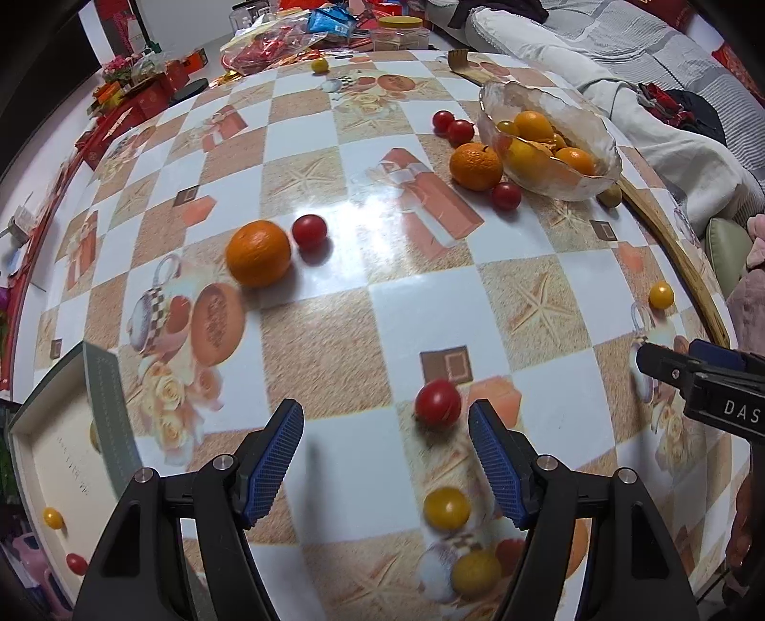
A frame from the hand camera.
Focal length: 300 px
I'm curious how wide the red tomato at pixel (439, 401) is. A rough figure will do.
2 cm
